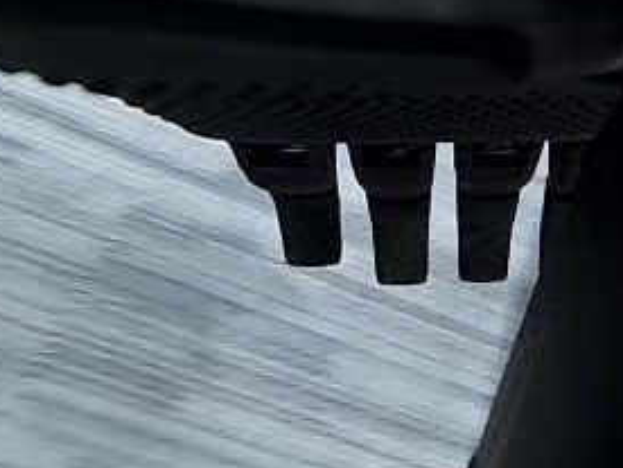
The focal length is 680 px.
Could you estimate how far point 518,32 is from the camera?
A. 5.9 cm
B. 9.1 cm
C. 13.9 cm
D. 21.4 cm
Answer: A. 5.9 cm
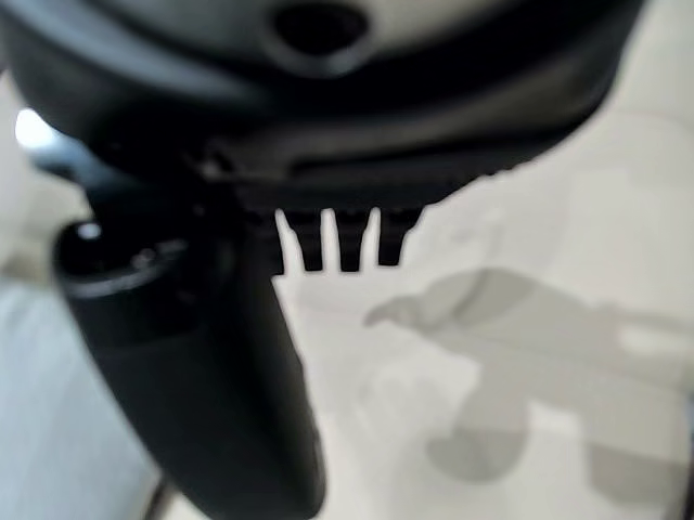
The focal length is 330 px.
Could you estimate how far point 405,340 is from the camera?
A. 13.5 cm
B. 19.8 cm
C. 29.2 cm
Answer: C. 29.2 cm
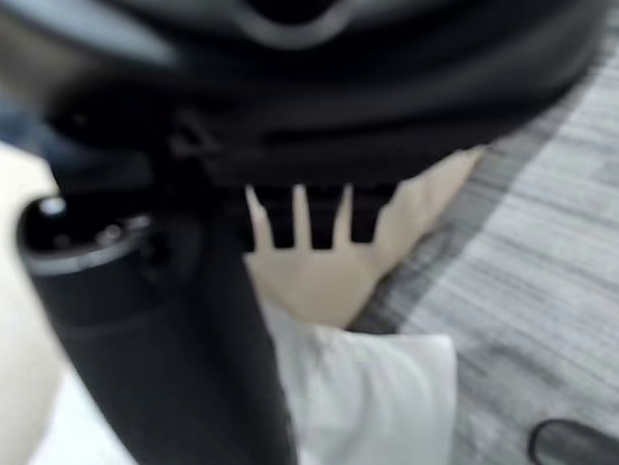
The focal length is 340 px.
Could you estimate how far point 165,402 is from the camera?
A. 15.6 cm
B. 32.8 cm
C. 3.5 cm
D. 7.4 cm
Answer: D. 7.4 cm
